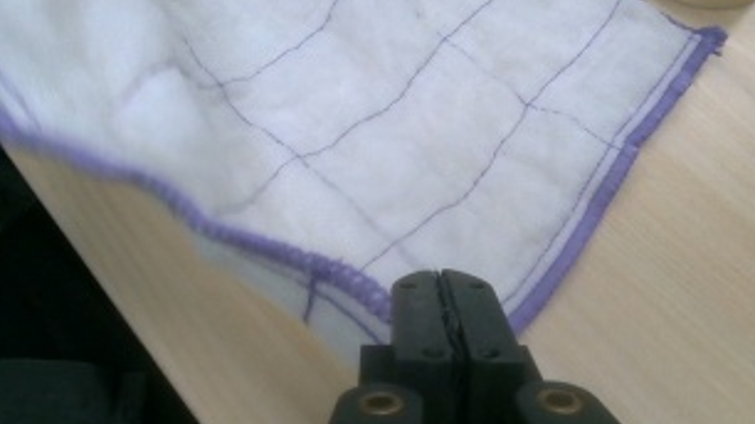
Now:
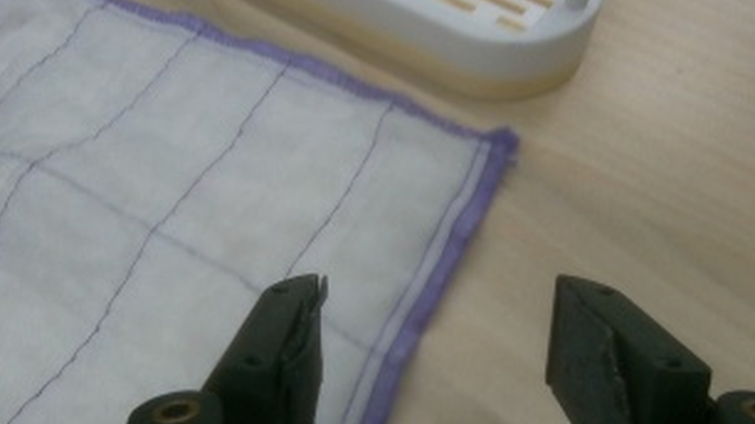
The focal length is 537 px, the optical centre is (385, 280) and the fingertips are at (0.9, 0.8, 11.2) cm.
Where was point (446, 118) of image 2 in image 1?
[663, 11]
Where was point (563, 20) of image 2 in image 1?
out of view
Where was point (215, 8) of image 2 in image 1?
out of view
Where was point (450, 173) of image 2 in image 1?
[668, 49]
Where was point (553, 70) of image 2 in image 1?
out of view
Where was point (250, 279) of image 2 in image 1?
[515, 88]
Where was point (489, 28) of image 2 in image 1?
out of view
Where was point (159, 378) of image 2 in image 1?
[451, 136]
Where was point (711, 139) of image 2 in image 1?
out of view
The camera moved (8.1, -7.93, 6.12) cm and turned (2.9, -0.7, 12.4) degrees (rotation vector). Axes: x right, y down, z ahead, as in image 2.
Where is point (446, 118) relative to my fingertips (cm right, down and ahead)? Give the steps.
Match in image 1: (663, 11)
Lens distortion: small
Without the rotation = (663, 11) rotated by (-2.9, 0.7, -12.4) degrees = (604, -10)
Disparity in x = 604 − 446 = 158 px
Pixels from centre = 604 − 385 = 219 px
Depth = (focal length × move right − pixels from centre × move ahead) / disparity = (537 × 8.1 − 219 × 6.12) / 158 = (4349.7 − 1340.28) / 158 = 3009.42 / 158 = 19.0 cm
Right of the camera = (x − centre x) × depth / focal length = (446 − 385) × 19.0 / 537 = 2.2 cm
Down from the camera = (y − centre y) × depth / focal length = (118 − 280) × 19.0 / 537 = -5.7 cm
From the fingertips = (right, down, depth) − fingertips = (2.2, -5.7, 19.0) − (0.9, 0.8, 11.2) = (1.3, -6.5, 7.8) cm
Between the fingers? no
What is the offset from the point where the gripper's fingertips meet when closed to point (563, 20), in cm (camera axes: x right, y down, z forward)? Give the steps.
Match in image 1: out of view, so can't triangulate
Depth ≈ 17.0 cm
Right of the camera = (x − centre x) × depth / focal length = (563 − 385) × 17.0 / 537 = 5.6 cm
Down from the camera = (y − centre y) × depth / focal length = (20 − 280) × 17.0 / 537 = -8.2 cm
From the fingertips = (right, down, depth) − fingertips = (5.6, -8.2, 17.0) − (0.9, 0.8, 11.2) = (4.7, -9.0, 5.8) cm
Between the fingers? no
